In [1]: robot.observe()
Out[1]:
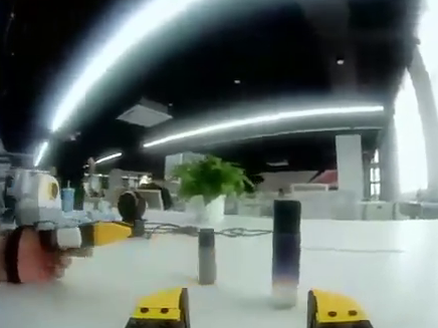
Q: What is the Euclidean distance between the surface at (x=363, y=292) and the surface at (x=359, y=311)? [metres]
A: 0.20 metres
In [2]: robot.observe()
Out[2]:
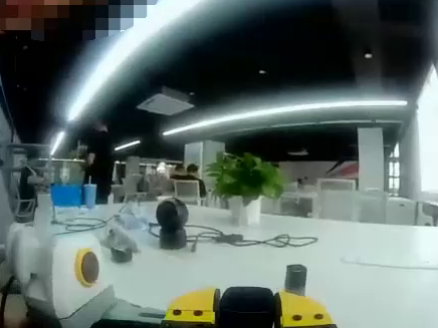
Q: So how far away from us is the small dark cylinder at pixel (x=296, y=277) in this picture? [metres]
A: 0.22 metres
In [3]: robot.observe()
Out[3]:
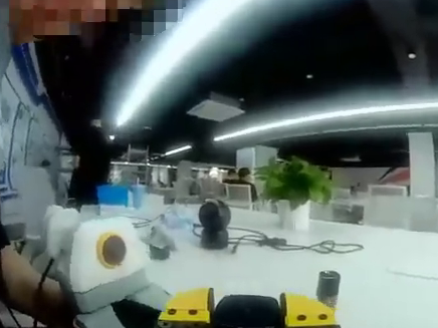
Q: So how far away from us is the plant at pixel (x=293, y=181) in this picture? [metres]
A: 0.80 metres
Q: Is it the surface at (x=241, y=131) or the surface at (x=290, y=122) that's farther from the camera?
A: The surface at (x=241, y=131)
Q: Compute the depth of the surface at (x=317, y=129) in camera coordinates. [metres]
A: 4.14 metres
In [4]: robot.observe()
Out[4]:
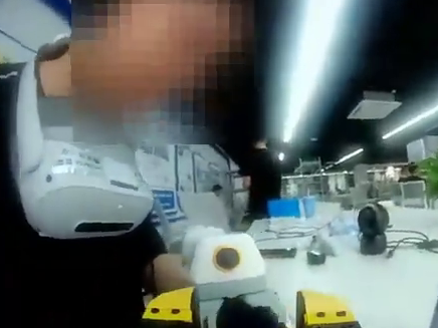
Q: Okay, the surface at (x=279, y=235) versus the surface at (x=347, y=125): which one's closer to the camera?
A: The surface at (x=279, y=235)
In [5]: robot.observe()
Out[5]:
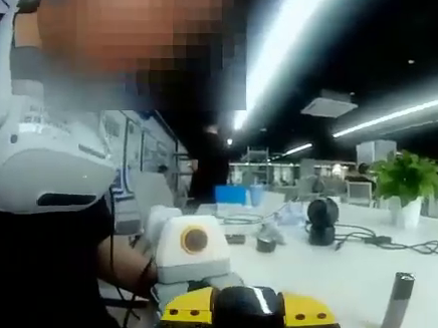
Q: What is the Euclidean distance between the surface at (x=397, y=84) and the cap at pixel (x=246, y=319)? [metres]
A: 3.73 metres
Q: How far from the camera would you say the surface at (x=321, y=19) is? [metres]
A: 1.70 metres
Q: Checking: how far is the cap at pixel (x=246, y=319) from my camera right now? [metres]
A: 0.07 metres
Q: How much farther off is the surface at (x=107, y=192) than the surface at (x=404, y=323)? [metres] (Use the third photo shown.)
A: 1.09 metres
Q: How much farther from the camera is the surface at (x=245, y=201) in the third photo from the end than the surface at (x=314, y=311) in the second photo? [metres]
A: 3.19 metres
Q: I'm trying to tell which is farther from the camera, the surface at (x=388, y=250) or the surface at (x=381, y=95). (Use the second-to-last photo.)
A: The surface at (x=381, y=95)
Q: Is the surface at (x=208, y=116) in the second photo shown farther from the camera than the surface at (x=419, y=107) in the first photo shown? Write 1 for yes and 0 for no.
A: 1
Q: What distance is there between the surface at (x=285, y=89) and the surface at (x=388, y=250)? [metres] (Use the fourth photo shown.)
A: 2.98 metres
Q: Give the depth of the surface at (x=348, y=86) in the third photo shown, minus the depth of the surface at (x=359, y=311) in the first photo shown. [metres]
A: 2.63 metres
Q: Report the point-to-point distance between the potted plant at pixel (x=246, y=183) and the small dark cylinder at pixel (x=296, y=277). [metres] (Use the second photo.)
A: 0.63 metres
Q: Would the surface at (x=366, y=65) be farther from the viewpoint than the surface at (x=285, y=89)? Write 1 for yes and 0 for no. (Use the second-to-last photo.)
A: 0
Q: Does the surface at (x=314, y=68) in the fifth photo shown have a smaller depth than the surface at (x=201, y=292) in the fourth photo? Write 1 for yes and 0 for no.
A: 0
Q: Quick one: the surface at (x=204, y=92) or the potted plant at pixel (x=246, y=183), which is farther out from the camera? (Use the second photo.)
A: The surface at (x=204, y=92)
